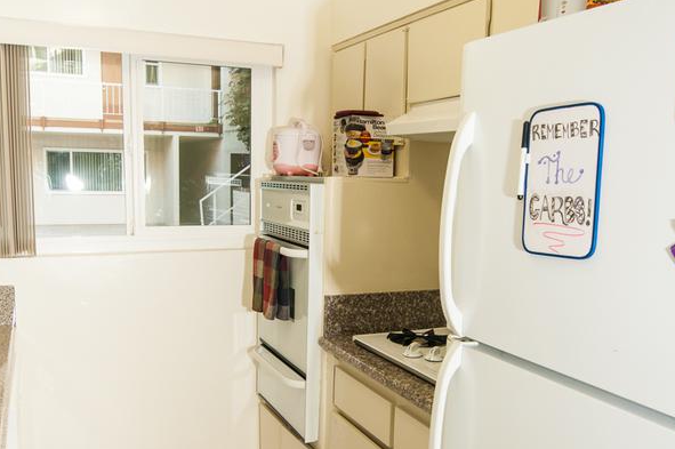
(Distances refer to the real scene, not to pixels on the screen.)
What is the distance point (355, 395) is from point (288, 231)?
743 millimetres

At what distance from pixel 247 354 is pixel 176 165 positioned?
0.95 metres

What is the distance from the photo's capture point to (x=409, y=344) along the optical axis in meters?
2.24

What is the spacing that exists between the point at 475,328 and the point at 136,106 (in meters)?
2.13

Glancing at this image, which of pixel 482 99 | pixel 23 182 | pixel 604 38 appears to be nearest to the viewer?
pixel 604 38

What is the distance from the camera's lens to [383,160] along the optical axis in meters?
2.54

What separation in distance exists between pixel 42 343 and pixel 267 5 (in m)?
1.79

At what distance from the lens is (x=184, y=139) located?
2.95 meters

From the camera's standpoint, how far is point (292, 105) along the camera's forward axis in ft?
9.92

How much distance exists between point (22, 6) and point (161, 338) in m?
1.47

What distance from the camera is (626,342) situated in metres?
0.88

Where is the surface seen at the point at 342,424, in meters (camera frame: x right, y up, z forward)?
(0.02, -0.73, 2.25)

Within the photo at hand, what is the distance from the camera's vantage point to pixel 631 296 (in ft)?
2.89

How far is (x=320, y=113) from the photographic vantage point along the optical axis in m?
3.08

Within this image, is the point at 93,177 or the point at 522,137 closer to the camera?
the point at 522,137

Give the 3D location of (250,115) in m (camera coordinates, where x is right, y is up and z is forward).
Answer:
(-0.41, 0.51, 3.03)

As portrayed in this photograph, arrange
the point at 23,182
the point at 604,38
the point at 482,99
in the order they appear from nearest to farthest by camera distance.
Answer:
the point at 604,38 → the point at 482,99 → the point at 23,182

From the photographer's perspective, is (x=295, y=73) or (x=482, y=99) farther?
(x=295, y=73)

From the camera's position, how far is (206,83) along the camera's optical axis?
2.99 meters

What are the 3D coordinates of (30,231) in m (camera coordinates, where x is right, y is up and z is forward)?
(-1.26, -0.03, 2.58)

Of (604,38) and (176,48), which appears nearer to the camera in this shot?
(604,38)

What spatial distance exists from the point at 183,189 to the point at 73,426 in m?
1.16

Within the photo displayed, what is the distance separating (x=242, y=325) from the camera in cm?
297
